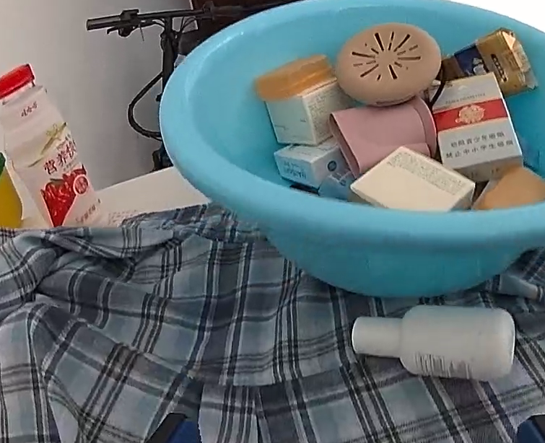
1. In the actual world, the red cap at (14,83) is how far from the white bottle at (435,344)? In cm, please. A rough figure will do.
around 40cm
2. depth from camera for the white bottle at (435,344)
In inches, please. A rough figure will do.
around 8in
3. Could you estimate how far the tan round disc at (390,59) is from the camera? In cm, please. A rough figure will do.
around 32cm
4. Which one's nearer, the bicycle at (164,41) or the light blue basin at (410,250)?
the light blue basin
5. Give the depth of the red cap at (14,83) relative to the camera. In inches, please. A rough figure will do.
around 13in
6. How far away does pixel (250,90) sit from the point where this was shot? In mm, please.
around 353mm
